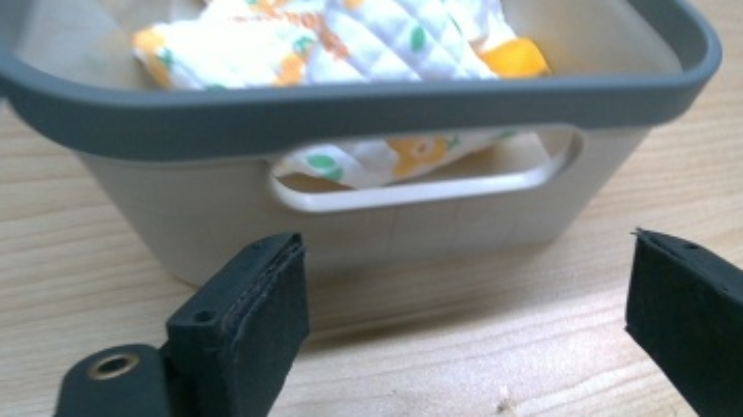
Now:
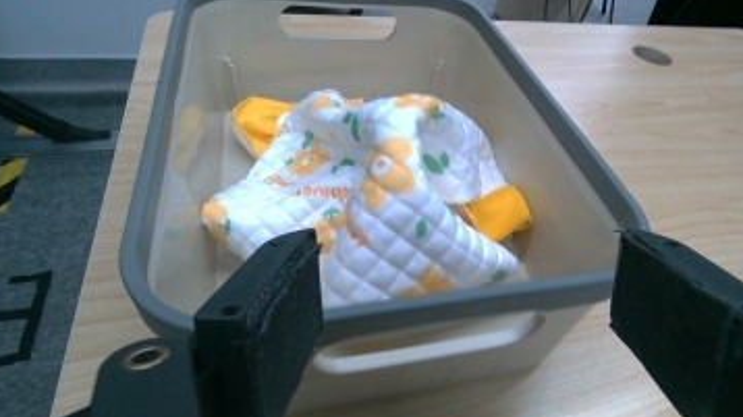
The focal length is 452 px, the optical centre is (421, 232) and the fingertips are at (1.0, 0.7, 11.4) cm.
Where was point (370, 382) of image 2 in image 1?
[352, 238]
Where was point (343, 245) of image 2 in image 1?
[315, 62]
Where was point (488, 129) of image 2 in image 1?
out of view
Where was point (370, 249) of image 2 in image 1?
[350, 64]
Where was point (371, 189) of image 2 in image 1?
out of view
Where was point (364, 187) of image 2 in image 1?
out of view
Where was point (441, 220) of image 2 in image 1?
[442, 33]
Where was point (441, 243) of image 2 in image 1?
[443, 63]
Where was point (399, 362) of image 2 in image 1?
[391, 201]
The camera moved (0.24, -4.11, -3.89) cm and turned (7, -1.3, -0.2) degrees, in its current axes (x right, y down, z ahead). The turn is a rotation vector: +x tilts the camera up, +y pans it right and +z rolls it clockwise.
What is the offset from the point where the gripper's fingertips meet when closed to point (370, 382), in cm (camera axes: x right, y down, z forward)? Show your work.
In image 1: (352, 238)
Lens distortion: small
Without the rotation = (352, 238) rotated by (-7, 1.3, 0.2) degrees = (362, 293)
Shift in y = 293 − 382 = -89 px
Pixels from centre = 293 − 232 = 61 px
Depth = (focal length × move down − pixels from centre × move ahead) / shift = (452 × (-4.11) − 61 × (-3.89)) / (-89) = (-1857.72 − (-237.29)) / (-89) = -1620.43 / (-89) = 18.2 cm
Right of the camera = (x − centre x) × depth / focal length = (370 − 421) × 18.2 / 452 = -2.1 cm
Down from the camera = (y − centre y) × depth / focal length = (382 − 232) × 18.2 / 452 = 6.0 cm
Offset = (right, down, depth) − fingertips = (-2.1, 6.0, 18.2) − (1.0, 0.7, 11.4) = (-3.1, 5.3, 6.8) cm
Would closing now pinch that exact spot? no
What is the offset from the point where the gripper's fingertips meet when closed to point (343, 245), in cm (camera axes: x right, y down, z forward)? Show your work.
In image 1: (315, 62)
Lens distortion: small
Without the rotation = (315, 62) rotated by (-7, 1.3, 0.2) degrees = (330, 123)
Shift in y = 123 − 245 = -122 px
Pixels from centre = 123 − 232 = -109 px
Depth = (focal length × move down − pixels from centre × move ahead) / shift = (452 × (-4.11) − (-109) × (-3.89)) / (-122) = (-1857.72 − 424.01) / (-122) = -2281.73 / (-122) = 18.7 cm
Right of the camera = (x − centre x) × depth / focal length = (343 − 421) × 18.7 / 452 = -3.2 cm
Down from the camera = (y − centre y) × depth / focal length = (245 − 232) × 18.7 / 452 = 0.5 cm
Offset = (right, down, depth) − fingertips = (-3.2, 0.5, 18.7) − (1.0, 0.7, 11.4) = (-4.2, -0.2, 7.3) cm
Would closing now pinch that exact spot? no
